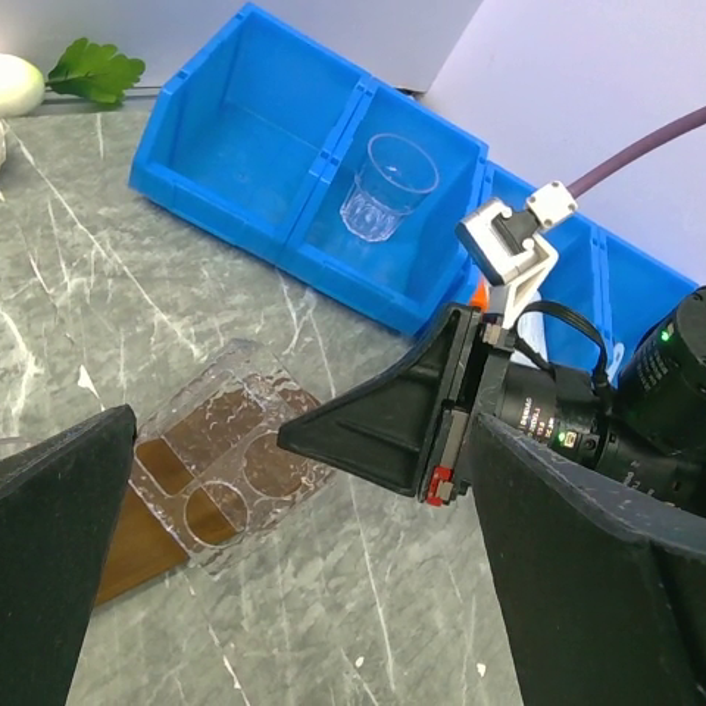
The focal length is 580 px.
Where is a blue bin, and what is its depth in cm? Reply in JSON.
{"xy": [244, 128], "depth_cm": 66.7}
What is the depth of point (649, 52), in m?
0.649
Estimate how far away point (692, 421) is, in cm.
24.0
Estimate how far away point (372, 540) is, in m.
0.473
